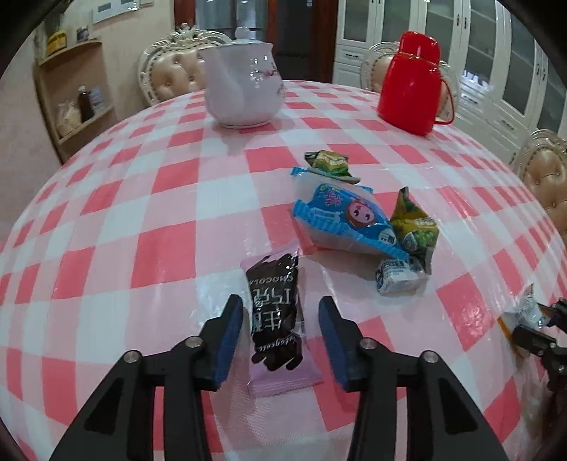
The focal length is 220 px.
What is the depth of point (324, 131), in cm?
29.7
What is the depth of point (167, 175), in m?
0.218
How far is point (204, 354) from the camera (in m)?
0.072
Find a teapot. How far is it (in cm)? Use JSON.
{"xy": [245, 93], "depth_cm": 23.5}
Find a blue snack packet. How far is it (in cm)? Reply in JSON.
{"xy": [337, 212], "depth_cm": 12.5}
